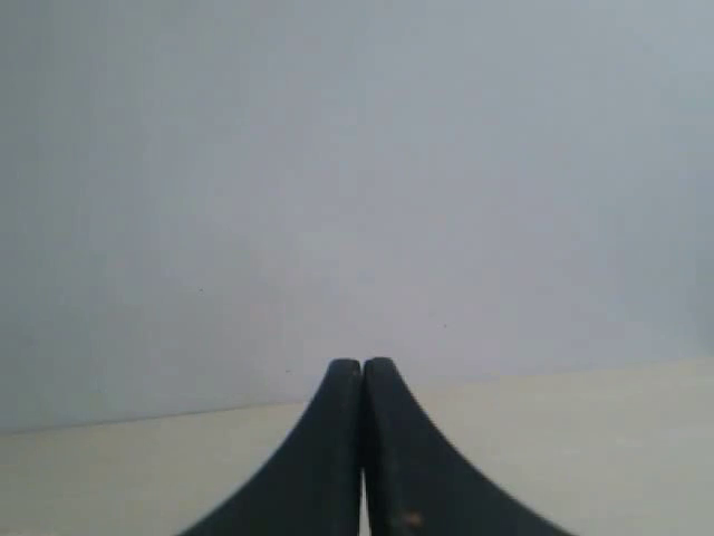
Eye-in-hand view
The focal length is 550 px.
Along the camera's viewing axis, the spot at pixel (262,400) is 73 cm out.
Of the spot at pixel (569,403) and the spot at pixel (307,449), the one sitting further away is the spot at pixel (569,403).
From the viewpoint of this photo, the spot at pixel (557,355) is 72 cm away.
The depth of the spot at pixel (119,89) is 61 cm.
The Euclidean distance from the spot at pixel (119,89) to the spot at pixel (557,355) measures 62 cm.
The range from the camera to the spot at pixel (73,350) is 70 cm.
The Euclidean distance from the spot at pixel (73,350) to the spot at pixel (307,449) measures 72 cm.
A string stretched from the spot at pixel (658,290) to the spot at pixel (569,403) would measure 19 cm.
